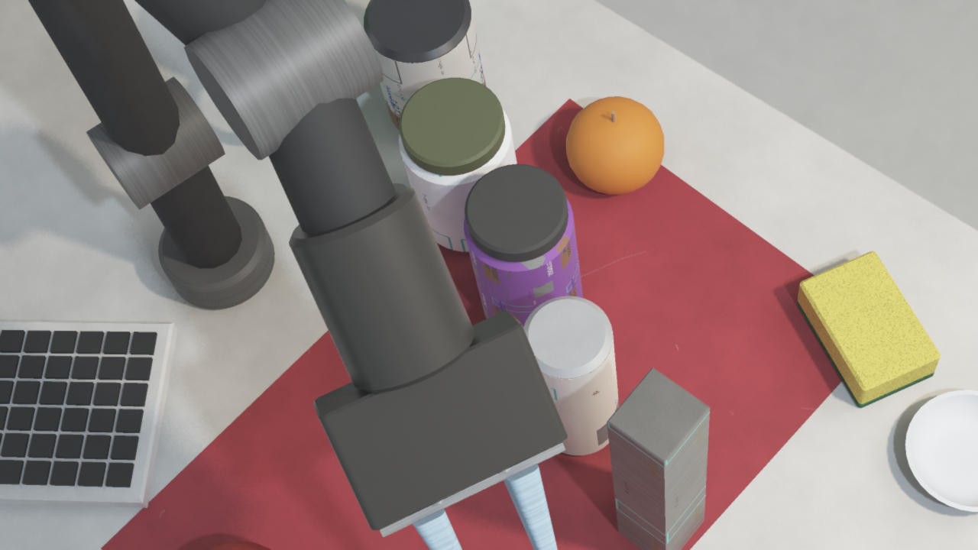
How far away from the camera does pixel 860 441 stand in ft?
3.251

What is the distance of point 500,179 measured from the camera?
95.2cm

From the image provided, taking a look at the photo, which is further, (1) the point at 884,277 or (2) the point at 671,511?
(1) the point at 884,277

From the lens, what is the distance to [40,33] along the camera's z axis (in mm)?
1215

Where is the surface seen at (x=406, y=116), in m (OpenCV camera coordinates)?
(-0.053, -0.102, 1.000)

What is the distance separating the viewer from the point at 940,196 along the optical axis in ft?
6.727

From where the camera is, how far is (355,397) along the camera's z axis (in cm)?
69.4

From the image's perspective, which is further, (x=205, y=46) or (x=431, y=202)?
(x=431, y=202)

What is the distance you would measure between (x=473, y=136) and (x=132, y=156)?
0.213 m

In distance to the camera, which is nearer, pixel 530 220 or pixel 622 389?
pixel 530 220

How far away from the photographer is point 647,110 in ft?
3.479

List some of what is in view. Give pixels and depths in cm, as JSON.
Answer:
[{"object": "can", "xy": [577, 367], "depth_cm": 88.9}, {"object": "sponge", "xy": [867, 329], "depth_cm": 99.0}]

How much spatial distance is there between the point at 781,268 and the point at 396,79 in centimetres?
29.2

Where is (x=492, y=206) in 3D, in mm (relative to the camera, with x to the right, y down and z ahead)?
(2, -42, 944)

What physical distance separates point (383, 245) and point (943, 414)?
0.475m

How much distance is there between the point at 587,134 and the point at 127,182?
310mm

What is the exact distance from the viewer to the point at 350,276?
0.662 m

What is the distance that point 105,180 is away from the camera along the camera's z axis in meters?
1.145
